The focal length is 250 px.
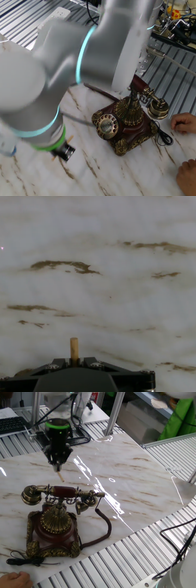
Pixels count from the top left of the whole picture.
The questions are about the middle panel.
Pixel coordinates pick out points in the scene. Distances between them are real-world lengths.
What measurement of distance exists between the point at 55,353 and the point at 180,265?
0.804 ft

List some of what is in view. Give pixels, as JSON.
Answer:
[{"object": "short wooden stick", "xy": [74, 347]}]

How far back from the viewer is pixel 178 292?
409 mm

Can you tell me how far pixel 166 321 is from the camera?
1.344ft

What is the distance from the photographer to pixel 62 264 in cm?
38.7

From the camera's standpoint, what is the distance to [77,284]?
0.391 meters

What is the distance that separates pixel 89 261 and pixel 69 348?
14.4cm

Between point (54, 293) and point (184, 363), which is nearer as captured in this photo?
point (54, 293)

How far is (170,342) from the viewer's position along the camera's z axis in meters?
0.412

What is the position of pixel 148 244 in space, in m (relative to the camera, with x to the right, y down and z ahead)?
(0.079, -0.079, 0.399)

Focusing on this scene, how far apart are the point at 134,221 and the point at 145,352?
20.9cm

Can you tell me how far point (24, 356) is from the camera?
388 mm

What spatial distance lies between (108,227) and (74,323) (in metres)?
0.161

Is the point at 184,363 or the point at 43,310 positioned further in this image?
the point at 184,363

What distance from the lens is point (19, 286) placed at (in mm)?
381

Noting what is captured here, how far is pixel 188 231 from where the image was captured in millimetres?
405

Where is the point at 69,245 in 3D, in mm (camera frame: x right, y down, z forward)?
(-45, -76, 386)
